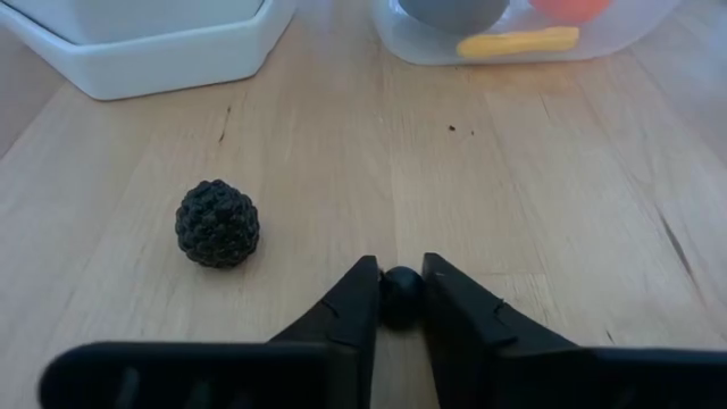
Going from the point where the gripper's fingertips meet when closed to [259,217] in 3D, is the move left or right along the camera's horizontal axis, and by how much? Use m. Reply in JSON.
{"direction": "left", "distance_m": 0.046}

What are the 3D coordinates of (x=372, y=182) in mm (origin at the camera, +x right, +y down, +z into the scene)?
(2, -9, 135)

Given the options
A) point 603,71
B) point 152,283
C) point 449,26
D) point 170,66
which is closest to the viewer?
point 152,283

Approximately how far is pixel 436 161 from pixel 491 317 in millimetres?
87

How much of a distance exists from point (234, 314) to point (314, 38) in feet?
0.52

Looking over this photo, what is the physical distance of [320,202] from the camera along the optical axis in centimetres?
12.7

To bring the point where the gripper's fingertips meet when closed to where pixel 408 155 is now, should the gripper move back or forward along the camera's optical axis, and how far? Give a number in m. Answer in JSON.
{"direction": "forward", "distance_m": 0.037}

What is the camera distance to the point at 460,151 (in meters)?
0.15

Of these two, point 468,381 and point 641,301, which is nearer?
point 468,381

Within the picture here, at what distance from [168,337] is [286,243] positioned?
0.04m

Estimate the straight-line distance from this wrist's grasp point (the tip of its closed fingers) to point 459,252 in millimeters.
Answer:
21

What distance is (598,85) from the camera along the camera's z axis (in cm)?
18.9

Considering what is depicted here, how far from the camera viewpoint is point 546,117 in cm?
16.9

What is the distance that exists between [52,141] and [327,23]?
14.7 centimetres

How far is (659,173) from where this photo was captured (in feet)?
0.48

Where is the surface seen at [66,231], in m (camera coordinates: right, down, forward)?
(-0.095, 0.007, 0.115)

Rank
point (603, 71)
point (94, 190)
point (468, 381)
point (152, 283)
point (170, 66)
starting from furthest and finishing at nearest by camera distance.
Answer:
1. point (603, 71)
2. point (170, 66)
3. point (94, 190)
4. point (152, 283)
5. point (468, 381)

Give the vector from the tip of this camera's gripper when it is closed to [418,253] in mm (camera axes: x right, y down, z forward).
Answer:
(6, -5, 6)

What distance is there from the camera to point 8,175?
127mm

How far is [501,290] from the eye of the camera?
0.11 meters

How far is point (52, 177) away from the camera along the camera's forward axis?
128 millimetres

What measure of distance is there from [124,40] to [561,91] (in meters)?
0.20

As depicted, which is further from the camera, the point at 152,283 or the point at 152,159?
the point at 152,159

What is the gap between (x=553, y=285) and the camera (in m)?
0.11

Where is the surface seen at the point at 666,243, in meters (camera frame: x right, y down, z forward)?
(0.100, 0.012, 0.122)
